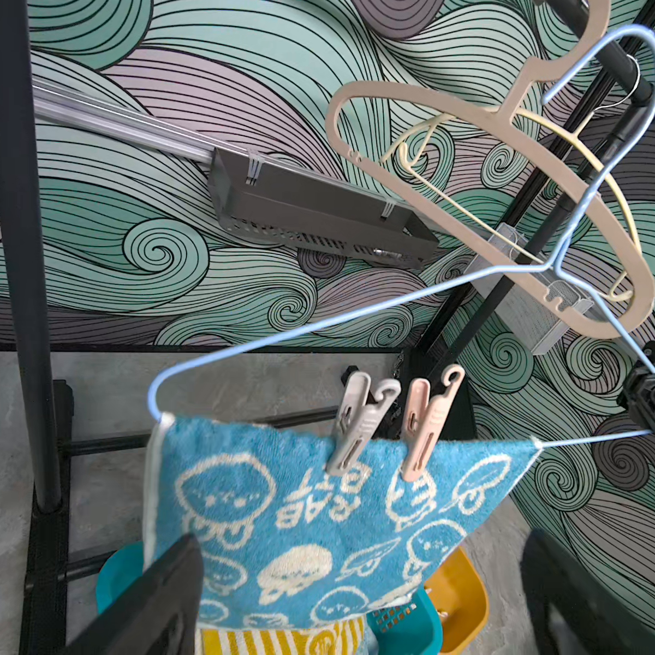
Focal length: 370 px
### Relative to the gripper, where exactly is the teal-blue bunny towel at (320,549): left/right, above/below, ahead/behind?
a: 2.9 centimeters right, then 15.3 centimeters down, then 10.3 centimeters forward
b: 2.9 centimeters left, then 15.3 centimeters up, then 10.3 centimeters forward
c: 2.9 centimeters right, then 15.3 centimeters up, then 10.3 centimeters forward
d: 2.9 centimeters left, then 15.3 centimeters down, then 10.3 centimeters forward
d

